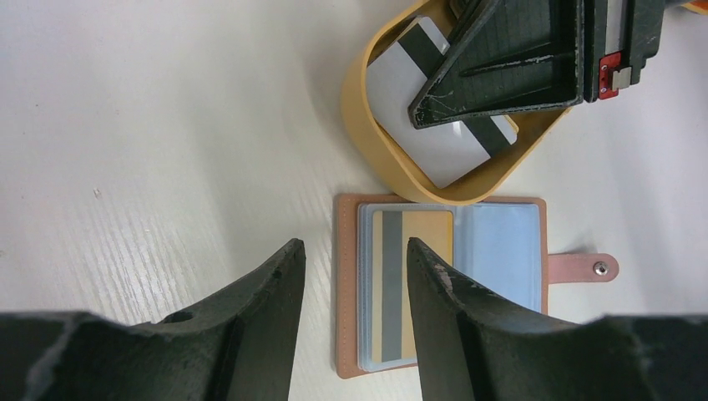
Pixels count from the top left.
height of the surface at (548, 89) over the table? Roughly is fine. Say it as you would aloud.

Seven centimetres.

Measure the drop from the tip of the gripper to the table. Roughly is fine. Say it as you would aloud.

Six centimetres.

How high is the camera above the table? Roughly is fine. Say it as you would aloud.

Twenty centimetres.

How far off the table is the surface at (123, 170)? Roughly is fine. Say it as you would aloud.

Zero centimetres.

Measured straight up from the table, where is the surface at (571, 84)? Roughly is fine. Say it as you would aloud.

Eight centimetres.

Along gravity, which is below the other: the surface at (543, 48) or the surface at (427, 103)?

The surface at (427, 103).

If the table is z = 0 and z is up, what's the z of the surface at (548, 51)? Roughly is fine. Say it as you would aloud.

Eight centimetres.

